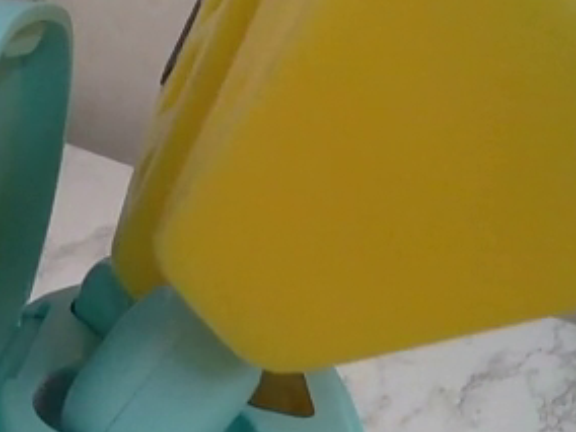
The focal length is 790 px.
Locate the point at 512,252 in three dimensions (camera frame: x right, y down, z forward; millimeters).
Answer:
(14, 2, 52)

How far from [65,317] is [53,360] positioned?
0.011 meters

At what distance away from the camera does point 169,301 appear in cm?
7.0

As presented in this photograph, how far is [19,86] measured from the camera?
8.6 cm

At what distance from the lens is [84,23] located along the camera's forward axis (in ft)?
2.665

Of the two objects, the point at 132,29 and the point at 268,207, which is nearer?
the point at 268,207

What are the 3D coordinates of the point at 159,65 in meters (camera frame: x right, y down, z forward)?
(-0.132, -0.152, 0.802)

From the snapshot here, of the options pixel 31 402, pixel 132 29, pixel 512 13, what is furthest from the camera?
pixel 132 29

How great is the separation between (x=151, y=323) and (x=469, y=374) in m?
0.572

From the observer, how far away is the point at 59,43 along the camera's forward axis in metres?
0.088

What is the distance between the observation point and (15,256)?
0.307 ft

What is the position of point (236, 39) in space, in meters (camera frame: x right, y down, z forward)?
(-0.006, -0.018, 0.083)

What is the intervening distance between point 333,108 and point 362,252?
1.0 centimetres

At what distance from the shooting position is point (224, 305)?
5.9cm

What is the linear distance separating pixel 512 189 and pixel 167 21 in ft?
2.504

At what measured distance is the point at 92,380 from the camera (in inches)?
2.71

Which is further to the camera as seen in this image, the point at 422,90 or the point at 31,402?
the point at 31,402

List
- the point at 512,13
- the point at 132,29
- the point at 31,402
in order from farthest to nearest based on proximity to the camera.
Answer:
1. the point at 132,29
2. the point at 31,402
3. the point at 512,13

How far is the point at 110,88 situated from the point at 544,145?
0.822 m

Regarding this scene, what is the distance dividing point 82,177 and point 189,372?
710mm

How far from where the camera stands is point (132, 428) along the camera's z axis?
0.217 feet

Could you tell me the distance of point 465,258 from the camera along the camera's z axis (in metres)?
0.052

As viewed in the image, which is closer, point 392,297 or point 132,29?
point 392,297
